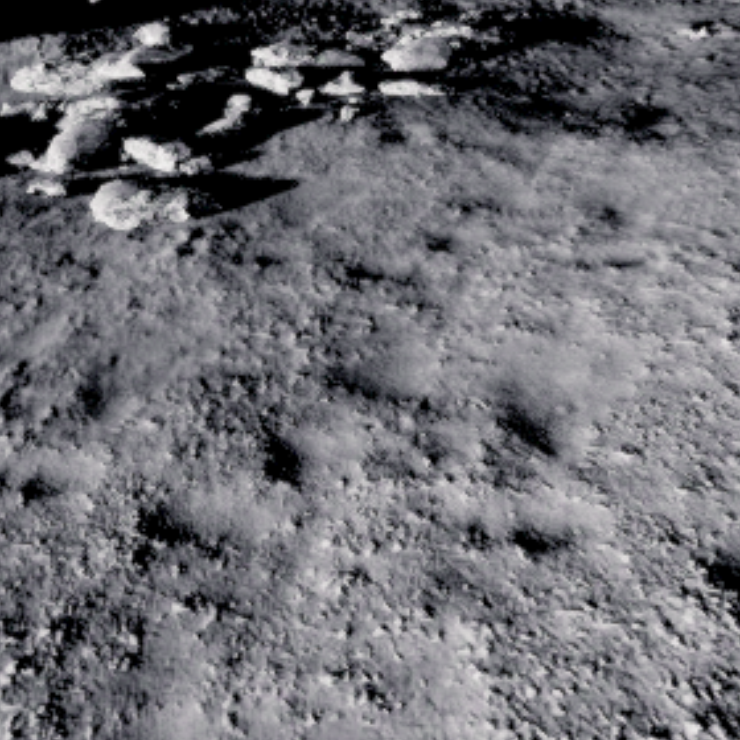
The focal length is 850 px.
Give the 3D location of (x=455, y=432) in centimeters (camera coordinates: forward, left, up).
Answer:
(674, -71, -52)

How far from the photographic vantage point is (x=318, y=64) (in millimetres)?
17331

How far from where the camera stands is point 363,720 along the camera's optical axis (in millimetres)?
4544

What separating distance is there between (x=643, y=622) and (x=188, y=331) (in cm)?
597

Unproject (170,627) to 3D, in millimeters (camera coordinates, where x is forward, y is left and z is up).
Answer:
(5566, 1264, -1689)

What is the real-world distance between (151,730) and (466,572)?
6.77 ft

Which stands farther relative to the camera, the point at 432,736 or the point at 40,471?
the point at 40,471

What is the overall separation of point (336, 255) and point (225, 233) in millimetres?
1840

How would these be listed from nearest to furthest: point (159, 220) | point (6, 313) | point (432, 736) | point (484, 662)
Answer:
1. point (432, 736)
2. point (484, 662)
3. point (6, 313)
4. point (159, 220)

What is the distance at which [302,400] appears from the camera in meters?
7.65

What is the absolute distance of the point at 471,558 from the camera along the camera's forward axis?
214 inches

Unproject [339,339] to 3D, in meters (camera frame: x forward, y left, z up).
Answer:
(8.49, 0.25, 0.27)

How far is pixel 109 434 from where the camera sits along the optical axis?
25.3ft

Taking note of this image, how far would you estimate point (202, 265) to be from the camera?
10573 mm

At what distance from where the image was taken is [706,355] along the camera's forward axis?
6.76m

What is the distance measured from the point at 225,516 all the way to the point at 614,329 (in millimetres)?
3750

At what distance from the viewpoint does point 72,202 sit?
523 inches

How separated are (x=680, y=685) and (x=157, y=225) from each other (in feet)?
31.5

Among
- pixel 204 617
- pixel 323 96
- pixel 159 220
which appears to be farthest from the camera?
pixel 323 96

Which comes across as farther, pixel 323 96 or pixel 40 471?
pixel 323 96

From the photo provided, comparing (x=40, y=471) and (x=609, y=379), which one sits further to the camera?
(x=40, y=471)

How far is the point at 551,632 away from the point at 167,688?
2319 mm

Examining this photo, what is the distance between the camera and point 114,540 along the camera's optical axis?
6.47 metres
